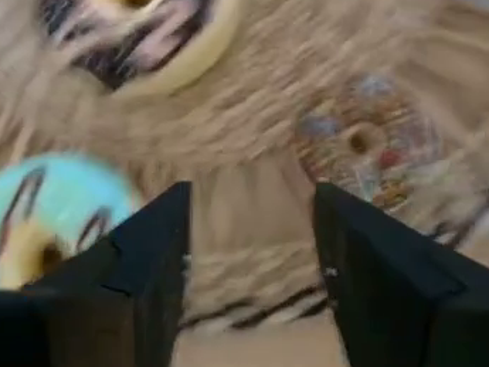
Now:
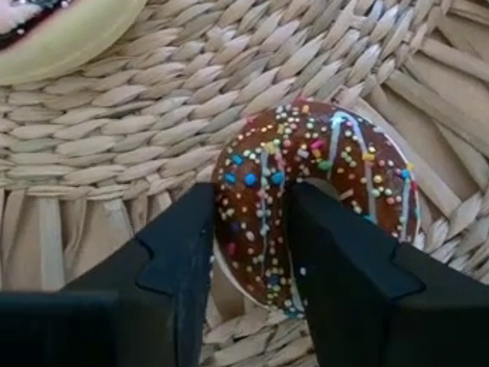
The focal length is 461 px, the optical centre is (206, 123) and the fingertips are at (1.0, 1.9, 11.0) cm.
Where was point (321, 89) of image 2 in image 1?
[360, 71]
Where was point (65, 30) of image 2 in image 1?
[187, 59]
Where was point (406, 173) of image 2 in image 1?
[426, 118]
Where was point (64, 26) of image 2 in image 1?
[186, 57]
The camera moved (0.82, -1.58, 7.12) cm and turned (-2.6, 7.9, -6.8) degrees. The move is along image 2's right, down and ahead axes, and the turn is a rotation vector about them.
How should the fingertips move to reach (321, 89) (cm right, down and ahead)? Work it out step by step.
In image 1: (360, 71)
Lens distortion: small
With the camera's turn undone = (360, 71) rotated by (2.6, -7.9, 6.8) degrees = (299, 66)
Disparity in y = 66 − 89 = -23 px
Pixels from centre = 66 − 123 = -57 px
Depth = (focal length × move down − pixels from centre × move ahead) ÷ disparity = (461 × (-1.58) − (-57) × 7.12) ÷ (-23) = (-728.38 − (-405.84)) ÷ (-23) = -322.54 ÷ (-23) = 14.0 cm
Right of the camera = (x − centre x) × depth ÷ focal length = (321 − 206) × 14.0 ÷ 461 = 3.5 cm
Down from the camera = (y − centre y) × depth ÷ focal length = (89 − 123) × 14.0 ÷ 461 = -1.0 cm
Offset = (right, down, depth) − fingertips = (3.5, -1.0, 14.0) − (1.0, 1.9, 11.0) = (2.5, -2.9, 3.0) cm
Would the fingertips close on that exact spot? no
